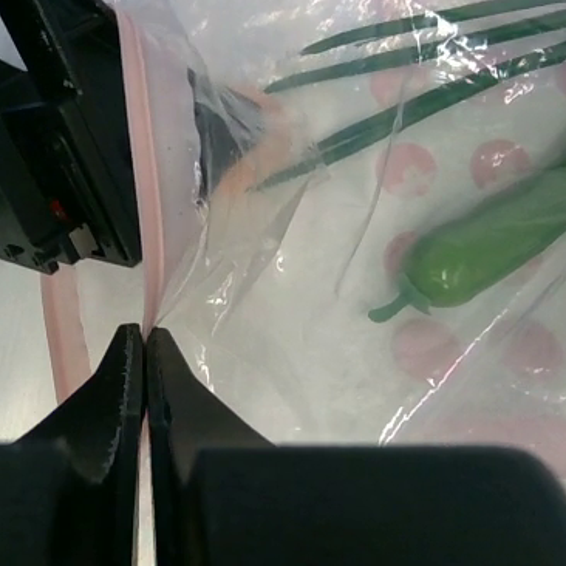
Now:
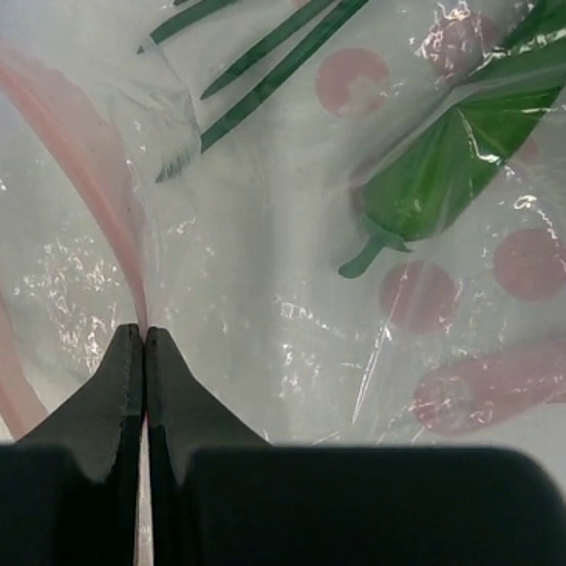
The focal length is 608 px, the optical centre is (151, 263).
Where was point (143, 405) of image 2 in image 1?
on the gripper
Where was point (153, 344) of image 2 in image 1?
on the gripper
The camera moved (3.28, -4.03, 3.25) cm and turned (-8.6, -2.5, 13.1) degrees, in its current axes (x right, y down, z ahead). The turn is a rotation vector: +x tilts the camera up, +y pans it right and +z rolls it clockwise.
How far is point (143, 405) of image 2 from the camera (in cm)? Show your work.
In image 1: it moves with the camera, so can't triangulate
Estimated depth ≈ 9.9 cm
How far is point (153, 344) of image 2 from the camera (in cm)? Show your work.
In image 1: it moves with the camera, so can't triangulate
Estimated depth ≈ 13.1 cm
